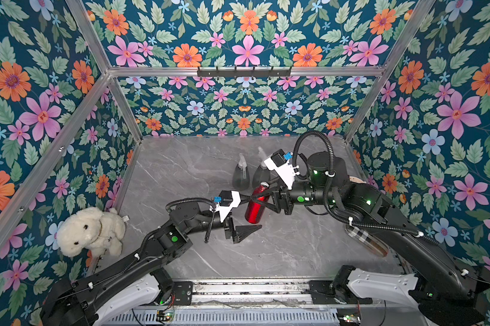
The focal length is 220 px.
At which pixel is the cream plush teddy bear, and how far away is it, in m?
(88, 229), 0.735 m
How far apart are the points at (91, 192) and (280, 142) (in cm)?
92.6
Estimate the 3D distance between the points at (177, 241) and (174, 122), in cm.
77.1
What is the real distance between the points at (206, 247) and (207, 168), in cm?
39.5
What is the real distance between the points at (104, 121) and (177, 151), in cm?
36.6
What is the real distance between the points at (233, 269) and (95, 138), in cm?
76.0
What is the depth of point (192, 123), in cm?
119.6
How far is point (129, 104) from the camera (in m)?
1.103
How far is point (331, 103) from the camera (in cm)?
110.8
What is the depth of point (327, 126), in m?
1.219
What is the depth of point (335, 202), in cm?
47.1
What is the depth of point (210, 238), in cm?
88.2
